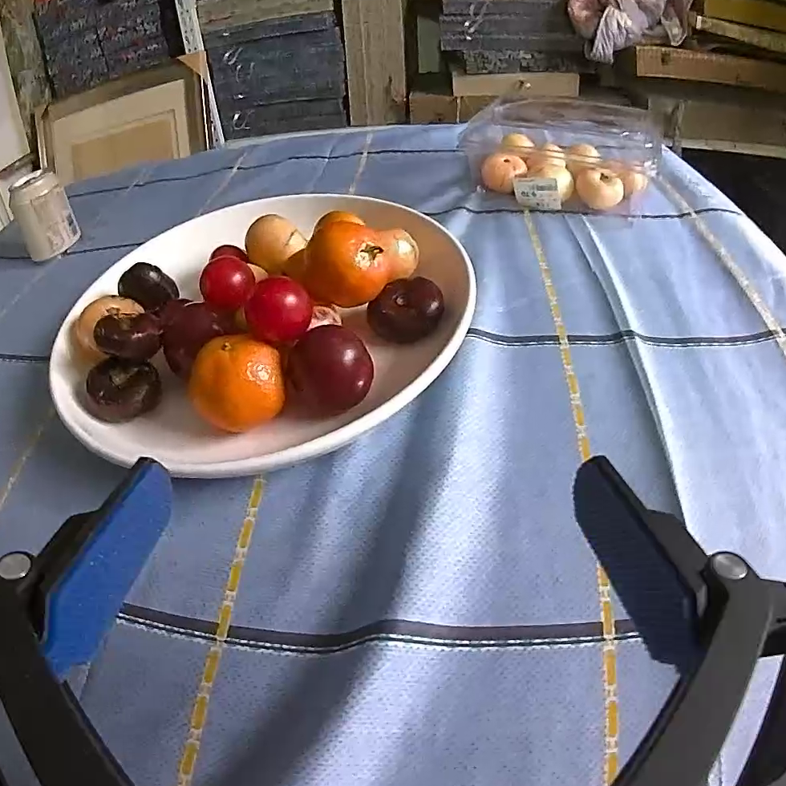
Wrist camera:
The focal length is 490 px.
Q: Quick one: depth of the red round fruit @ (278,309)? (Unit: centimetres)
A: 21.7 cm.
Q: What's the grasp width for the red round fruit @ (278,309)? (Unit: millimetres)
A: It's about 30 mm across.
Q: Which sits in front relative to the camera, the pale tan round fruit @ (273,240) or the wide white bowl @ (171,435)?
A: The wide white bowl is closest.
